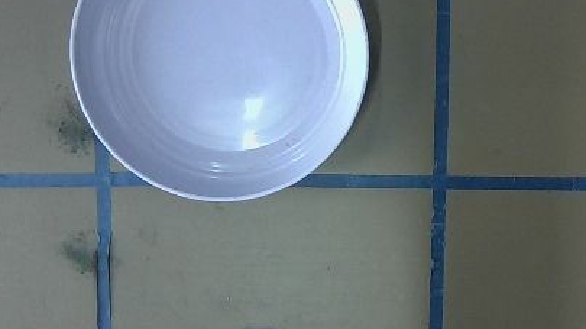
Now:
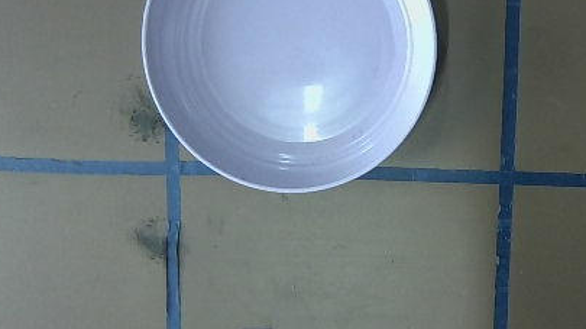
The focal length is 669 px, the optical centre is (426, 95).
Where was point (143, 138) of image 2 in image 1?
[73, 150]
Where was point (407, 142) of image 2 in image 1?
[340, 149]
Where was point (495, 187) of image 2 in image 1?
[428, 192]
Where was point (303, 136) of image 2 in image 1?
[236, 145]
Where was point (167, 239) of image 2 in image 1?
[97, 252]
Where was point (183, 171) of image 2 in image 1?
[113, 183]
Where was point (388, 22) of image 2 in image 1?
[321, 31]
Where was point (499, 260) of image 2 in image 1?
[434, 263]
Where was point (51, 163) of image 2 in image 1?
out of view
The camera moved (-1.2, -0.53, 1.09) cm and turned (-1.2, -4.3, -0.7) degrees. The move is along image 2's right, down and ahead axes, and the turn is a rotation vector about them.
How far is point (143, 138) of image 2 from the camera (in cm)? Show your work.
In image 1: (73, 150)
Lens distortion: small
With the camera's turn undone = (73, 150) rotated by (1.2, 4.3, 0.7) degrees = (135, 130)
Disparity in x = 135 - 143 = -8 px, too small to triangulate
Depth: about 48.7 cm
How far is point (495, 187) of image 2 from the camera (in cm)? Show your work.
In image 1: (428, 192)
Lens distortion: small
With the camera's turn undone = (428, 192) rotated by (1.2, 4.3, 0.7) degrees = (477, 178)
Disparity in x = 477 - 495 = -18 px
Pixels from centre = 477 - 426 = 51 px
Depth = (focal length * move right - pixels from centre * move ahead) / disparity = (669 * (-1.2) - 51 * 1.09) / (-18) = (-802.8 - 55.59) / (-18) = -858.39 / (-18) = 47.7 cm
